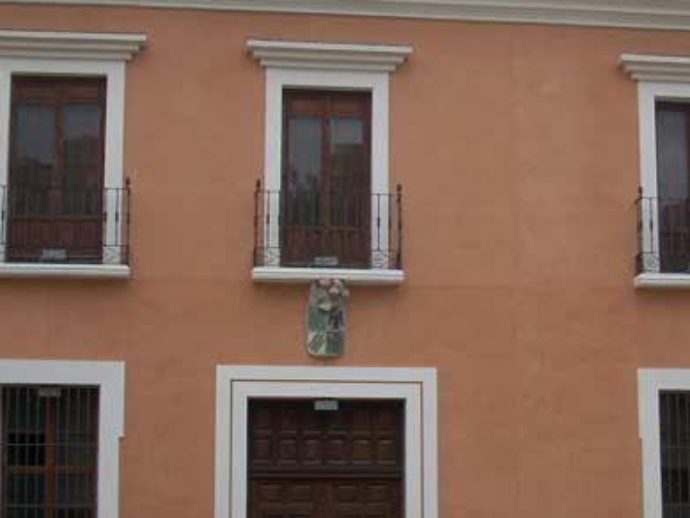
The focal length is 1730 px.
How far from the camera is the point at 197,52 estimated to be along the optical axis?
21.0 m

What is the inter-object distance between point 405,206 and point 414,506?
357cm

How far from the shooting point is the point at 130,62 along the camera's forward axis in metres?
20.9

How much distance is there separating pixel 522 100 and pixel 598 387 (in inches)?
144

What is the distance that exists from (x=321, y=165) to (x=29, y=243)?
140 inches

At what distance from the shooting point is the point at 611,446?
20.9 meters

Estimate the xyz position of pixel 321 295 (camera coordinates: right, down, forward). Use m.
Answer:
(-0.27, 0.43, 20.46)

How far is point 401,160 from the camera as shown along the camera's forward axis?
2104 centimetres

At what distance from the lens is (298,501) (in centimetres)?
2064

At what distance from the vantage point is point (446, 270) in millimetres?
20915

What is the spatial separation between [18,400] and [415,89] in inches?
236

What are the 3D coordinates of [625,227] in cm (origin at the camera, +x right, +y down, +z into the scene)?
(347, -38, 2128)

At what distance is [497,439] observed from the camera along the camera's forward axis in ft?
67.9

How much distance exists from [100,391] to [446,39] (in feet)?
19.5

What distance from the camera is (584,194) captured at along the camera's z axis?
21253 millimetres

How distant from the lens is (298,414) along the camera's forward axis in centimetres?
2080

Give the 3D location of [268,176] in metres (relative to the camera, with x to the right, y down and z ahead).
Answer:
(-0.91, -0.99, 20.80)

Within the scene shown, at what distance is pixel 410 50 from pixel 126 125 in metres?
3.54
